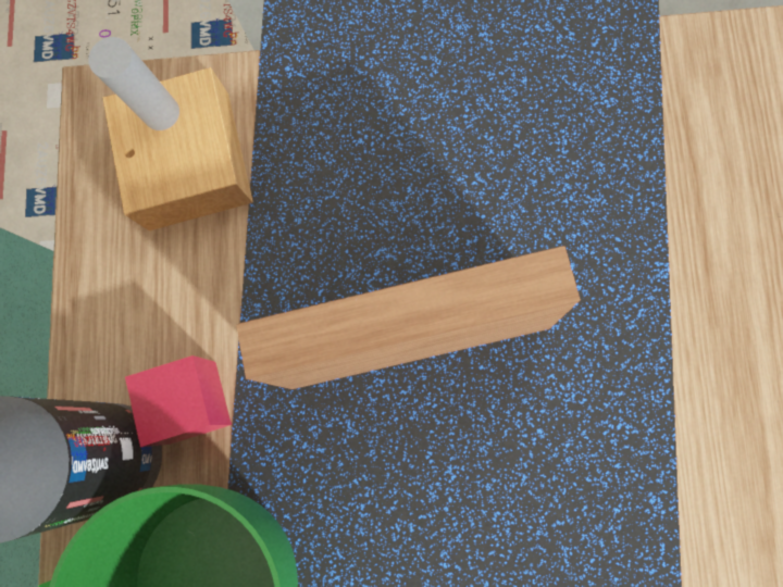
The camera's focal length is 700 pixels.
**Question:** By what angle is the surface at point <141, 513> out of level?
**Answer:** 81 deg

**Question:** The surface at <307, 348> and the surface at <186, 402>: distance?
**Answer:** 10.0 centimeters

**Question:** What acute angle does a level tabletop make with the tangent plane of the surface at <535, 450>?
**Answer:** 0 deg

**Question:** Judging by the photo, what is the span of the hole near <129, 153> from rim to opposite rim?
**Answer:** 0.6 centimeters

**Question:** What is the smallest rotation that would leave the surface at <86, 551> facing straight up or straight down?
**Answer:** 87 deg

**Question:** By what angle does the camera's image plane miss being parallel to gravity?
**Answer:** 78 deg

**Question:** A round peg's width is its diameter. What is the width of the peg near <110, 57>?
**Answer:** 2.3 centimeters

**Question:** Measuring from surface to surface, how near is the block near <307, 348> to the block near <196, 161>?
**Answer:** 9.4 centimeters

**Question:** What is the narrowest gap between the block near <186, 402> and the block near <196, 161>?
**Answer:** 9.2 centimeters

